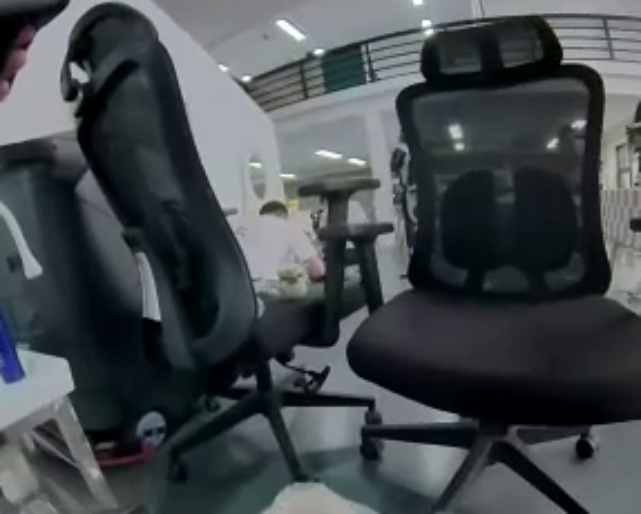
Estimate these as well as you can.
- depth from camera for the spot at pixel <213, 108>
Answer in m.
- 3.39 m.
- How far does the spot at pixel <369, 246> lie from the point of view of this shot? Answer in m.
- 0.72 m.
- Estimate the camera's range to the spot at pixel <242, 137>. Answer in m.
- 3.86 m.
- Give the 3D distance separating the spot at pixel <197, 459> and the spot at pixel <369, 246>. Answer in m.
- 0.82 m.
